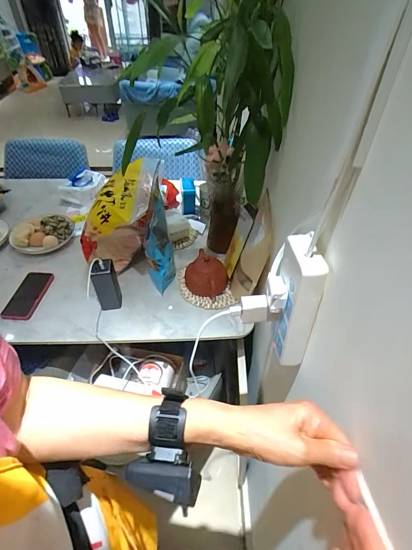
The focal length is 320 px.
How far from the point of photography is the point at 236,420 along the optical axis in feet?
1.019

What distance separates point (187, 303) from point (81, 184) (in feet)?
2.193

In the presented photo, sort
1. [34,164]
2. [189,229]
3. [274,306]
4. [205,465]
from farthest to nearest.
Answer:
[34,164] > [205,465] > [189,229] > [274,306]

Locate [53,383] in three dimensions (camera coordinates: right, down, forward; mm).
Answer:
(-160, 114, 336)

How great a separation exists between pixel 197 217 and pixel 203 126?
1.201ft

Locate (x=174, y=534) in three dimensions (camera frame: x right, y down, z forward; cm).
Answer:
(-10.4, 86.0, 105.6)

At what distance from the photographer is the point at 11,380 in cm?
28.5

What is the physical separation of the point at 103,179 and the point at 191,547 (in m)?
1.291

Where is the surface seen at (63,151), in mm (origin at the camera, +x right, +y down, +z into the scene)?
(-603, -523, 1347)

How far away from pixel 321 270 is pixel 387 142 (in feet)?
0.448

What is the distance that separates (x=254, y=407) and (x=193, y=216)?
2.595 ft

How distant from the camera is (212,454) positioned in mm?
1214

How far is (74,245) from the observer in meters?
0.966

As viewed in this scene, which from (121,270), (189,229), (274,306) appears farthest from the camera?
(189,229)

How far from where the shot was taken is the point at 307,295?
37.5cm

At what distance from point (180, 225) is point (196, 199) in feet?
0.604

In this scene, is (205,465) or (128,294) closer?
(128,294)

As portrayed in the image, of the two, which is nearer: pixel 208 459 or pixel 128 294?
pixel 128 294

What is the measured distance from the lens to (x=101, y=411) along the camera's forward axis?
12.53 inches

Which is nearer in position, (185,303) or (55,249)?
(185,303)

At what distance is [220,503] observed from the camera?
111.7cm

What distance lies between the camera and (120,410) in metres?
0.318

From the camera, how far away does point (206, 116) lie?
654 mm
